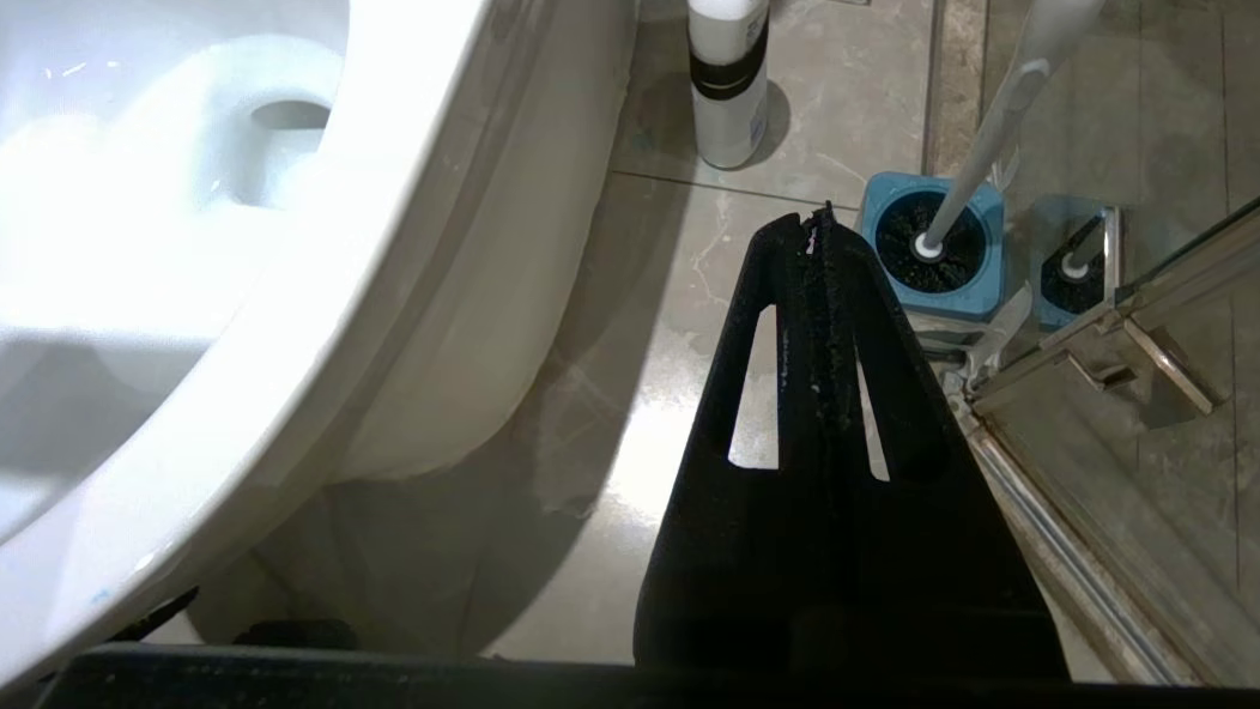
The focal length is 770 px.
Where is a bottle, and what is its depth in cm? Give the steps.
Location: (730, 37)
Edge pixels: (688, 39), (768, 39)
Size in pixels = 768 − 688 = 80 px
True size ≈ 6.3 cm
Distance from the camera = focal length × true size / size in pixels = 770 × 6.3 / 80 = 60.6 cm
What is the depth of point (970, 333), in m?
0.584
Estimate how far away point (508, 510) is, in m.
0.652
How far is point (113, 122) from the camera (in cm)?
47.4
